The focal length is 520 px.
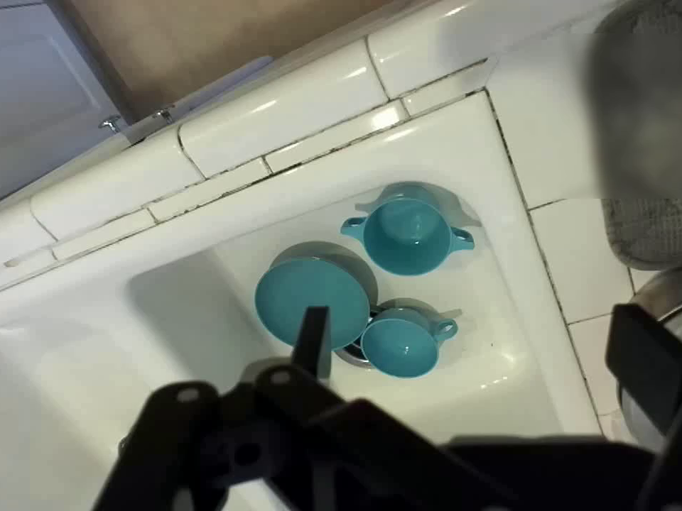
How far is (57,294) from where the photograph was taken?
52.8 centimetres

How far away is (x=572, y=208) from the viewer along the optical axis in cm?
38.4

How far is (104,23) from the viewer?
137.7cm

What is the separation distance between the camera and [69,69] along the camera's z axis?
1.248 m

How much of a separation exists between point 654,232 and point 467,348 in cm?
37.6

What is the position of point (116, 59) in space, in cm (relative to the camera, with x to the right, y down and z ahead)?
(-59.0, -51.6, 141.9)

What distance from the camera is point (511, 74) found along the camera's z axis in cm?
34.9

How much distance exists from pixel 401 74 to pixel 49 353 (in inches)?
28.91

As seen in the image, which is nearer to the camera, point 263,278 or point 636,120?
point 636,120

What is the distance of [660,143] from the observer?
34.3cm

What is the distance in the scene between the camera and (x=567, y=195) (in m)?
0.380

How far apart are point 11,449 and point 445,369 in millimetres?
684

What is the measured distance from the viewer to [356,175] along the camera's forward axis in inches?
15.93

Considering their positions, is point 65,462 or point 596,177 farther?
point 65,462

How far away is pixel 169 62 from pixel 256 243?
929mm

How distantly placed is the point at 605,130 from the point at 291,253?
42.3 centimetres

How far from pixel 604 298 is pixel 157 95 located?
1.339 metres

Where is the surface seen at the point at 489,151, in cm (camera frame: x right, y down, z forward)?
(10.9, -7.6, 37.6)

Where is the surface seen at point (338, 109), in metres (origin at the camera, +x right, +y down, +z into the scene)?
(-0.001, -0.107, 0.384)

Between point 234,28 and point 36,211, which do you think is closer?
point 36,211

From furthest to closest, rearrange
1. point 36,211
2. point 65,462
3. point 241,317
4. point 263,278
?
point 65,462, point 241,317, point 263,278, point 36,211

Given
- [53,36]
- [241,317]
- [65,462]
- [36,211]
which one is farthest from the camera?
[53,36]

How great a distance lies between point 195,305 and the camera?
0.653 meters
